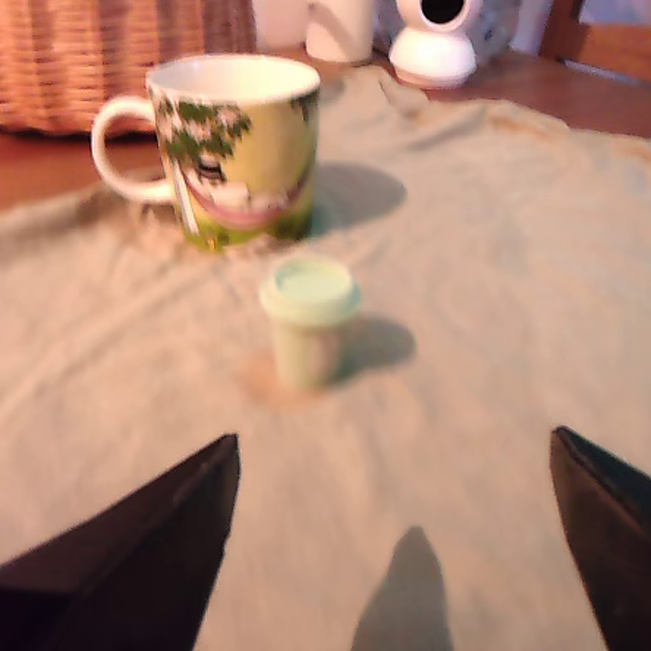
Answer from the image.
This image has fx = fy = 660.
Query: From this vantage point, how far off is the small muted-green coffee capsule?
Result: It's roughly 8.7 in from the lens.
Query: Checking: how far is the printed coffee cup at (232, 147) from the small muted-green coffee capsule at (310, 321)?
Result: I get 4.5 in.
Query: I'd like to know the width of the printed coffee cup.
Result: Maybe 4.2 in.
